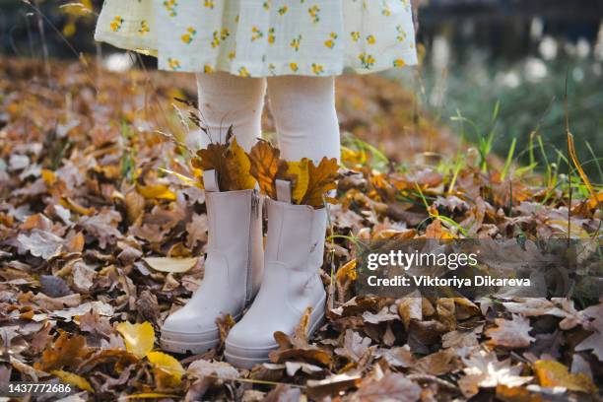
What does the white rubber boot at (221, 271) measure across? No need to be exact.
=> 0.07 m
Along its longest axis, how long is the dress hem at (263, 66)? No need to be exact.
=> 0.35 m
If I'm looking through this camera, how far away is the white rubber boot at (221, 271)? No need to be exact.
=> 1.07 m
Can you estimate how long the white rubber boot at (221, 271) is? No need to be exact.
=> 0.21 m
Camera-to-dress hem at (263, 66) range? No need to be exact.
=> 0.95 m
